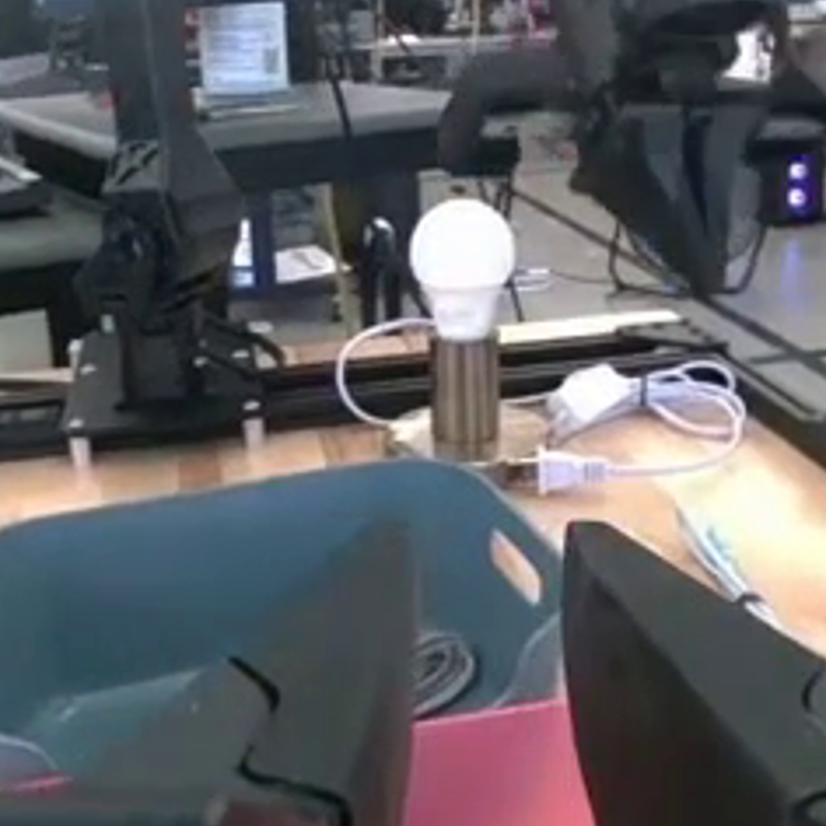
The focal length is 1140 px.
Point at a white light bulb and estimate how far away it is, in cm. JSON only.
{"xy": [463, 236], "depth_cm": 60.7}
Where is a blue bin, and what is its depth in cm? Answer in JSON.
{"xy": [106, 596], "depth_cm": 45.2}
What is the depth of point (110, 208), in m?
0.671
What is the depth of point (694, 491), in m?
0.602
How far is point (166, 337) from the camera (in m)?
0.707
